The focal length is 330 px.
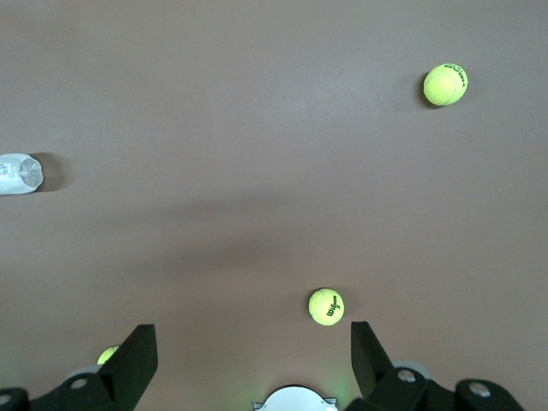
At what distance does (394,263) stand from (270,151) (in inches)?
12.97

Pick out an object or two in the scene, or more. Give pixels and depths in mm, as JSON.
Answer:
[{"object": "can", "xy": [19, 174], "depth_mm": 593}]

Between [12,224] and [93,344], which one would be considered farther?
[93,344]

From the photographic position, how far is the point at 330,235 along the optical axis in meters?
0.652

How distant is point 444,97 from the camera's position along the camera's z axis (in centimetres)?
55.2

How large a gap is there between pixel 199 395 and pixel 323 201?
1.704 ft

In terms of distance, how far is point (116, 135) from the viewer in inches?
24.66

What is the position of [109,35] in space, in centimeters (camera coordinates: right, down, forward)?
(-29.9, -30.7, 58.8)

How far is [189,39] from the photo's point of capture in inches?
23.00

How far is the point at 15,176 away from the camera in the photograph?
0.592 meters

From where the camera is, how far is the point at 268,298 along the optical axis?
2.250ft

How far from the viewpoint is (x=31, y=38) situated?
0.594 metres

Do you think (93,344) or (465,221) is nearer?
(465,221)

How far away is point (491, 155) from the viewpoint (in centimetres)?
60.7

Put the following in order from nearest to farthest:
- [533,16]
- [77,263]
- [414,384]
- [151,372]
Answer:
[414,384] < [151,372] < [533,16] < [77,263]

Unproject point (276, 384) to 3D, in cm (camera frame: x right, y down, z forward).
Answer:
(0.0, 39.3, 73.0)

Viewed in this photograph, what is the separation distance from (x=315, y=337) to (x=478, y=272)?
35.5 centimetres

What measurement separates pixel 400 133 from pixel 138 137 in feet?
1.605
